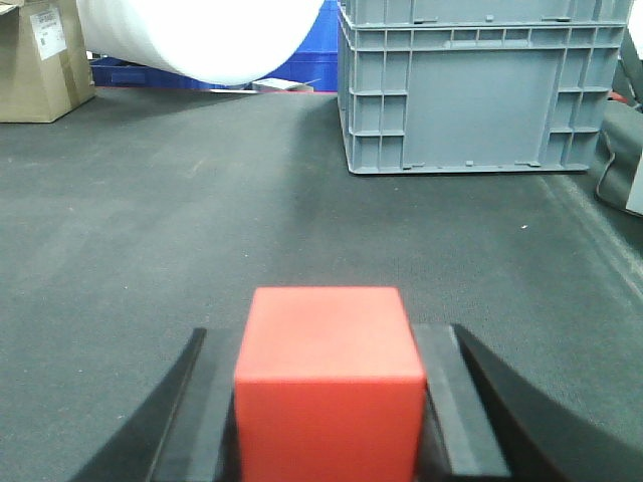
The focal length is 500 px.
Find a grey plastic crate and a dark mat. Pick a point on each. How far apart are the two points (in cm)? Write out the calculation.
Grey plastic crate: pixel (472, 84), depth ≈ 78.9 cm
Dark mat: pixel (202, 222), depth ≈ 70.6 cm
Offset across the image ≈ 45.8 cm
Depth offset = 78.9 - 70.6 = 8.3 cm
Distance = √(offset across the image² + depth offset²) = √(45.8² + 8.3²) = 46.5 cm
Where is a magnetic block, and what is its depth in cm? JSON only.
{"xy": [329, 382], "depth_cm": 8.6}
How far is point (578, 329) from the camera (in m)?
0.496
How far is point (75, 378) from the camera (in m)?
0.445
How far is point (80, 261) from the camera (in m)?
0.616
